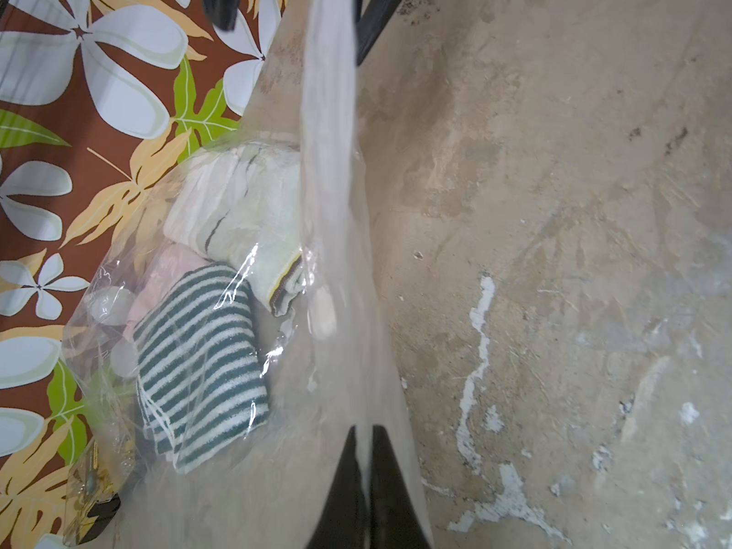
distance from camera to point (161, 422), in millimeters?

360 millimeters

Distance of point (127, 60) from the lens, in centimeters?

46.5 centimeters

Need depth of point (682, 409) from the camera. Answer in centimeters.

15.5 centimeters

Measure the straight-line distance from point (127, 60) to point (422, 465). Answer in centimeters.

63.8 centimeters

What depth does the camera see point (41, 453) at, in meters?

0.516 meters

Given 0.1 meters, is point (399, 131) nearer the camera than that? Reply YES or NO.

NO

